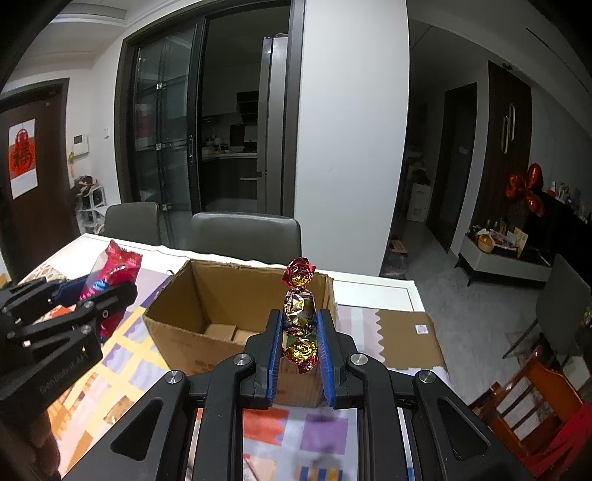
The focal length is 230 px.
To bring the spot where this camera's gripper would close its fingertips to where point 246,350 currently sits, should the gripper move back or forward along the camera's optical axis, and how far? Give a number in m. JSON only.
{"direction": "back", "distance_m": 0.042}

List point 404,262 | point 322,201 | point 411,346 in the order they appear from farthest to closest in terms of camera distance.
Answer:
point 404,262
point 322,201
point 411,346

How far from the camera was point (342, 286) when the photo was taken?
56.6 centimetres

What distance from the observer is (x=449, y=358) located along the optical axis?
111.2 cm

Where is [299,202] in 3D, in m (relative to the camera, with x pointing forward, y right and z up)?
(1.337, 0.001, 0.312)

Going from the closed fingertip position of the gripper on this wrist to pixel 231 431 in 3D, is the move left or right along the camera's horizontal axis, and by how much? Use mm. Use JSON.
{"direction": "left", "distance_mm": 20}

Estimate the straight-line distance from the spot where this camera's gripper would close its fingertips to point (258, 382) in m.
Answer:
0.061

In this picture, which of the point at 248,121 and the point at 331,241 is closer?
the point at 331,241

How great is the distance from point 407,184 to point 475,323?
2.432 m

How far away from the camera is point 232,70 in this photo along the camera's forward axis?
2.551 metres

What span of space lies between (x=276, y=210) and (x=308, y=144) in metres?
0.519

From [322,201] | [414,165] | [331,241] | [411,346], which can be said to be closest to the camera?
[411,346]

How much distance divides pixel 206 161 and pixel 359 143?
108.57 inches

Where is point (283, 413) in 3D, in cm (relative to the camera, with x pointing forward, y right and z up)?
(27.8, -2.4, -23.5)

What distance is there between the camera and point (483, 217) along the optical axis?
1773mm

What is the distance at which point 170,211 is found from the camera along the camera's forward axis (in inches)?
65.97

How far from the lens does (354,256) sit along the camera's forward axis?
1.451m

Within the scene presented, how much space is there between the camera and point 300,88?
1007 millimetres

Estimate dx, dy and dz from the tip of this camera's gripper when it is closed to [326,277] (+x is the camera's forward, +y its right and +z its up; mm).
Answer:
(206, 39, 3)

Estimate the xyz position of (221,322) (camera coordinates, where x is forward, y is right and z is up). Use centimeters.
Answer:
(41.2, -15.0, -13.1)

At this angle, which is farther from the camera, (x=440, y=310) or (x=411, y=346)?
(x=440, y=310)

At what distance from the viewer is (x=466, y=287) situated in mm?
1761

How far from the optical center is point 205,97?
111.11 inches

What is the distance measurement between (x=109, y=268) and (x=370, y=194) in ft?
4.254

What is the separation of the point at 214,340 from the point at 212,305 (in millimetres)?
190

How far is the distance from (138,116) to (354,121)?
5.541 feet

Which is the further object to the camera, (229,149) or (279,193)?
(229,149)
